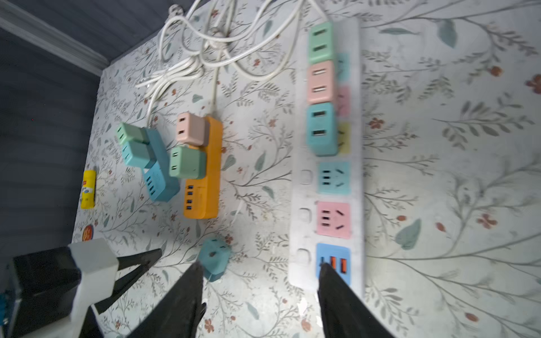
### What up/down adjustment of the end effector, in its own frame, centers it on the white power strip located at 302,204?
down 2.0 in

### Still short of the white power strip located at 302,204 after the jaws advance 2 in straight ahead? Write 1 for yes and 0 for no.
1

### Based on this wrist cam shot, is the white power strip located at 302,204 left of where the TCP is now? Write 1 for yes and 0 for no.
0

